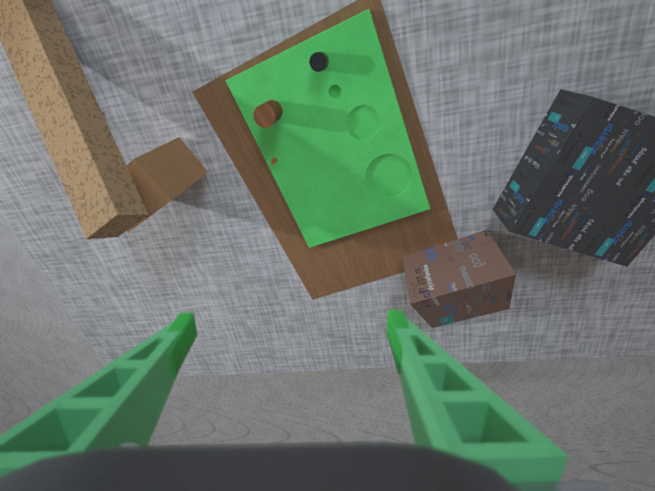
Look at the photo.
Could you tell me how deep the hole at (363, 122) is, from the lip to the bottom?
Approximately 3 millimetres
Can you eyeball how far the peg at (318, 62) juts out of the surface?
Approximately 22 millimetres
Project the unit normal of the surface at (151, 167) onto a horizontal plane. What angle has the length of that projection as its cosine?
Approximately 0°
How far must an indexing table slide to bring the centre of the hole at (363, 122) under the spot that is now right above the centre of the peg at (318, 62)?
Approximately 75 millimetres
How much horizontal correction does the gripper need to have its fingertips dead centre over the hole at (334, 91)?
Approximately 36 millimetres
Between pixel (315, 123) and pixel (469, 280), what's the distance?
Approximately 239 millimetres
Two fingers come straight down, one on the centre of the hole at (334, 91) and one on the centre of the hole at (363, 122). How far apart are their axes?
Approximately 44 millimetres
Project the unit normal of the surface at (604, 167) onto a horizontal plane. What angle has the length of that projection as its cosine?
Approximately 90°
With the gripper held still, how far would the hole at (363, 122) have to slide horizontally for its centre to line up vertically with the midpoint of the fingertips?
Approximately 17 millimetres
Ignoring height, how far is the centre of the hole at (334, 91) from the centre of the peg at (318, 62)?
Approximately 32 millimetres
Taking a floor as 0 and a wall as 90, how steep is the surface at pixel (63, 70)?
Approximately 90°
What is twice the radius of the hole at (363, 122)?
Approximately 37 millimetres
